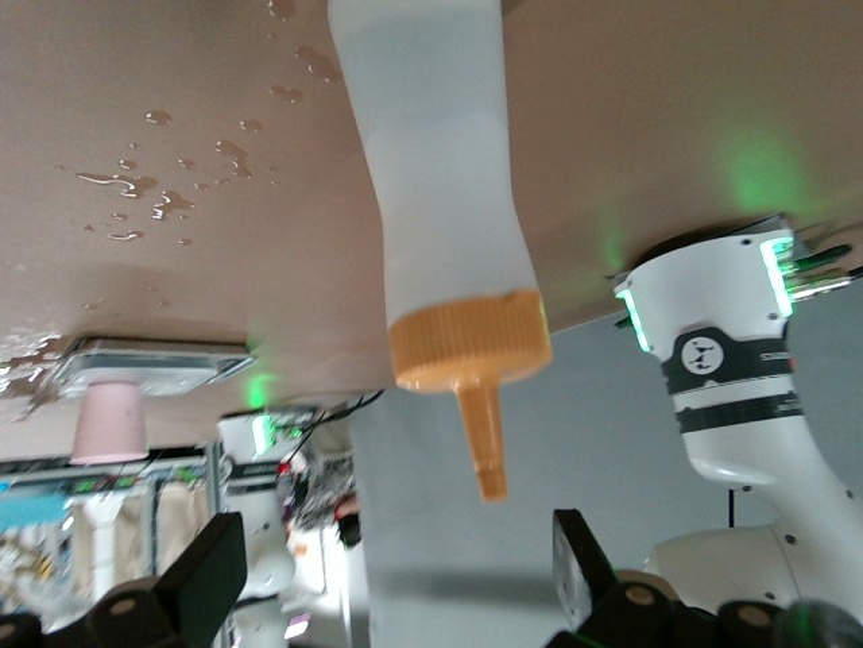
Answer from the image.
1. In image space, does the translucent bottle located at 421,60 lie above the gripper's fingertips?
yes
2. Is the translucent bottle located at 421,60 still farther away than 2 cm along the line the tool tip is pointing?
yes
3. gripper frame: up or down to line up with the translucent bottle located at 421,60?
up
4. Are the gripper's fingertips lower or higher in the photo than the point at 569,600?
higher
